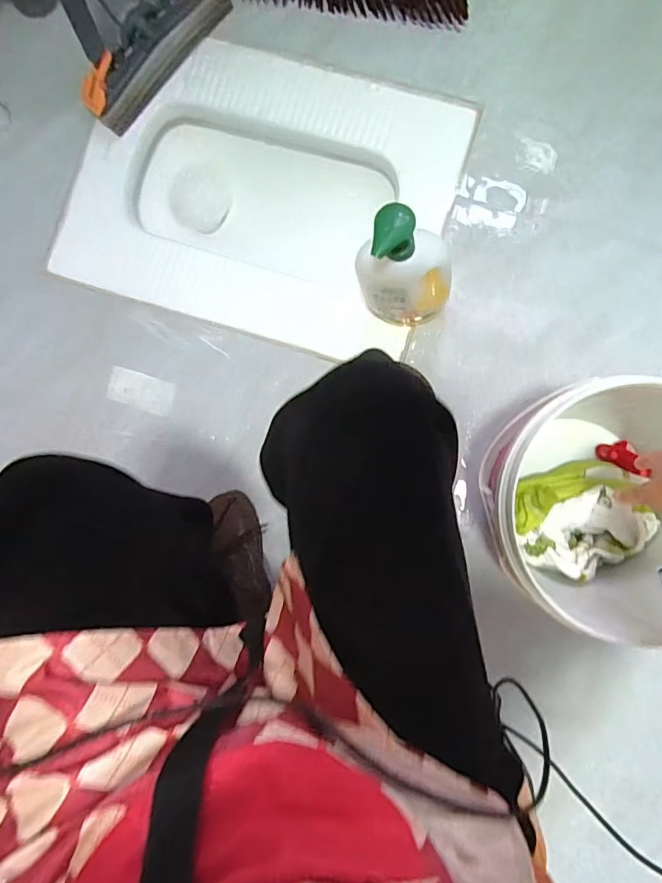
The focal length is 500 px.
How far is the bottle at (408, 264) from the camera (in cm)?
65.0
